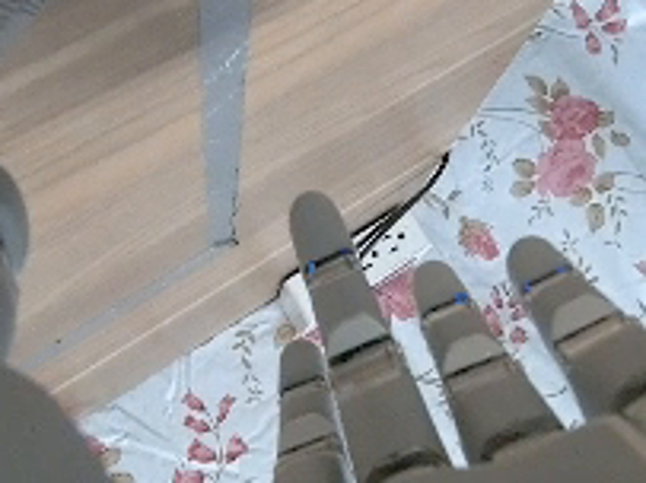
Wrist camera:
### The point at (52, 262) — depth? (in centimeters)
approx. 29.0 centimeters

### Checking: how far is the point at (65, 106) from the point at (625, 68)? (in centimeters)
approx. 66.5 centimeters

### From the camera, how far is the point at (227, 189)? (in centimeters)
approx. 34.6 centimeters

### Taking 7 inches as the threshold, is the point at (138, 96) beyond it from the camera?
yep

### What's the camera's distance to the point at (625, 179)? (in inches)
approx. 28.4 inches

